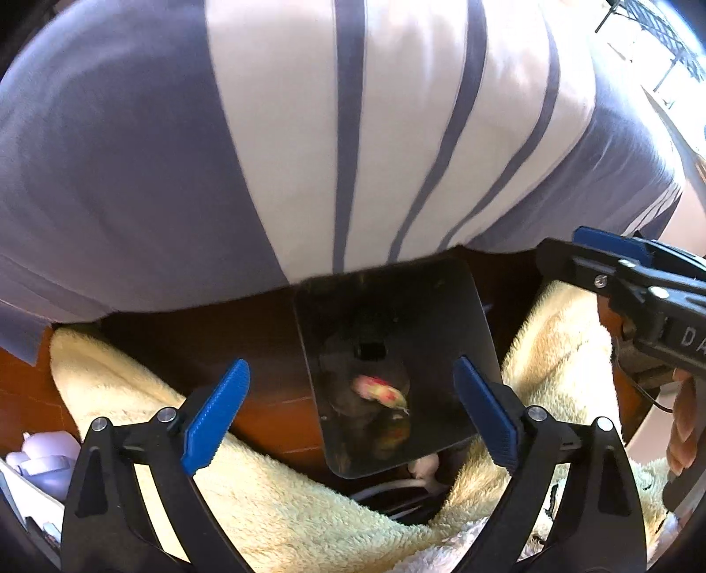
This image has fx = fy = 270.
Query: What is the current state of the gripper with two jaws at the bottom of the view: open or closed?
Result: The gripper is open.
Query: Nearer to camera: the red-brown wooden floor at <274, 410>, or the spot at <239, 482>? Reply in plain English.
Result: The spot at <239, 482> is nearer the lens.
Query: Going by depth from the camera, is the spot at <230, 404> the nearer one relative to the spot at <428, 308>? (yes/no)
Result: yes
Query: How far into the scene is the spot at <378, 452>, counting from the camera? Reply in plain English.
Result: I'd estimate 8.3 in.
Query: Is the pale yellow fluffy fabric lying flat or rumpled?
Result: Rumpled
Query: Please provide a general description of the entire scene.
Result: A large striped cushion in blue-grey and white fills the upper part of the view, above a dark, glossy rectangular surface with a small red, white and yellow item visible on it. Pale yellow fluffy fabric lies around it over a reddish-brown floor. Black gripper parts with blue pads are visible at the bottom and on the right, where part of a hand can also be seen.
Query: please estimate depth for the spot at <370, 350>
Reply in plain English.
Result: 9.5 in or so.
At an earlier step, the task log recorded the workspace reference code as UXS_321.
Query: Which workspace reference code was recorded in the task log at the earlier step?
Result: The recorded workspace reference code was UXS_321.
